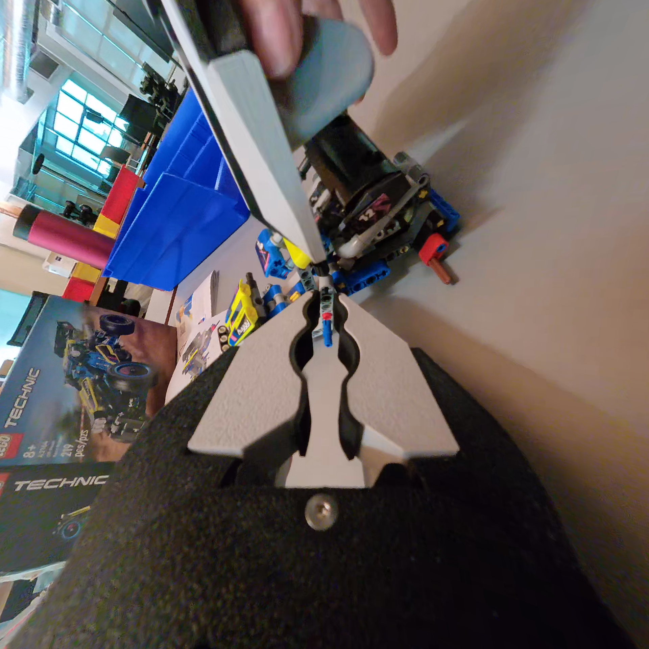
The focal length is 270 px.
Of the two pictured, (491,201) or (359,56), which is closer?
(359,56)

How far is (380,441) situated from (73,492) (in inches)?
11.72

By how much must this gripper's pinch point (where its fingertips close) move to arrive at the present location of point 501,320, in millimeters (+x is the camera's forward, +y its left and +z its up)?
(-35, -77, -13)

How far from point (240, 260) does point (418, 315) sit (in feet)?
0.83

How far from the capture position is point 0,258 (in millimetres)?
4797

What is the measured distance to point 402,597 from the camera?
1.59 inches

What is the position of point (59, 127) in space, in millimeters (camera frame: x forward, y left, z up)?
(4970, 4841, 3588)

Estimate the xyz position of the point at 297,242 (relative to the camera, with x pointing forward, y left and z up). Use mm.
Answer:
(106, 10, 32)

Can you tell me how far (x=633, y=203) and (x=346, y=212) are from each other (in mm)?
106

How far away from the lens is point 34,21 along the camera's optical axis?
400.7 centimetres

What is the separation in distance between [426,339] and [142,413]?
31.0 cm

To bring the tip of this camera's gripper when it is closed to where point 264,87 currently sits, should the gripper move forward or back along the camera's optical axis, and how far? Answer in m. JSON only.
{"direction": "back", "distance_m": 0.073}

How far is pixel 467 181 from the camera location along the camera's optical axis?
0.495 ft

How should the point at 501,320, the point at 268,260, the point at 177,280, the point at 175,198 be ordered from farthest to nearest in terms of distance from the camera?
1. the point at 177,280
2. the point at 175,198
3. the point at 268,260
4. the point at 501,320

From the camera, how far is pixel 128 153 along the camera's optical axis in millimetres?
4175

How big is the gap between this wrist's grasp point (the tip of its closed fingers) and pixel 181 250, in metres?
0.35

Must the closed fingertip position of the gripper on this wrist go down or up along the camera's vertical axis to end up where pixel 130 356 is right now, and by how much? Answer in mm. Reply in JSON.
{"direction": "down", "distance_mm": 53}

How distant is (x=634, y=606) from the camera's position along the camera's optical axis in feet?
0.24

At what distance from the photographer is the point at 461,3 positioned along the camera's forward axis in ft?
0.66

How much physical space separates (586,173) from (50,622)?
0.649 ft

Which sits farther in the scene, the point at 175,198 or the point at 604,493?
the point at 175,198

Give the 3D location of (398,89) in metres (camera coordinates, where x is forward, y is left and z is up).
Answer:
(0.222, -0.060, 0.191)

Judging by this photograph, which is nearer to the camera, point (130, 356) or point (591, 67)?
point (591, 67)

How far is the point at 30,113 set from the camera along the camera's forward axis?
4701 millimetres

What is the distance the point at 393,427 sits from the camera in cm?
6.9

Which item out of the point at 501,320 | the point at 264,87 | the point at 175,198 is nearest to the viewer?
the point at 264,87

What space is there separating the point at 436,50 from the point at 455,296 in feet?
0.67
